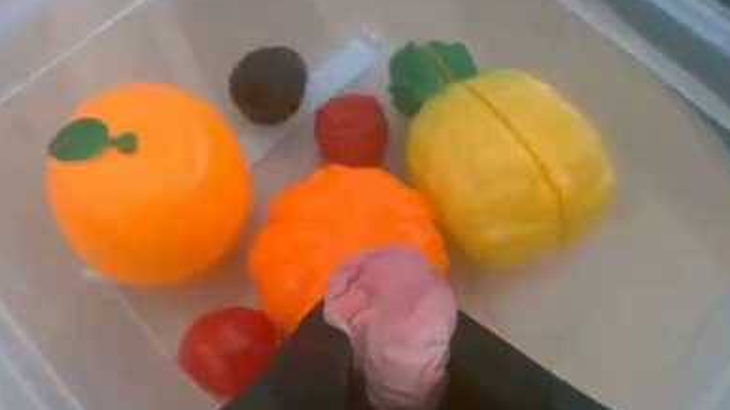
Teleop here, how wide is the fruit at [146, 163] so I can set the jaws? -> 1.9 in
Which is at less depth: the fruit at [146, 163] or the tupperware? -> the fruit
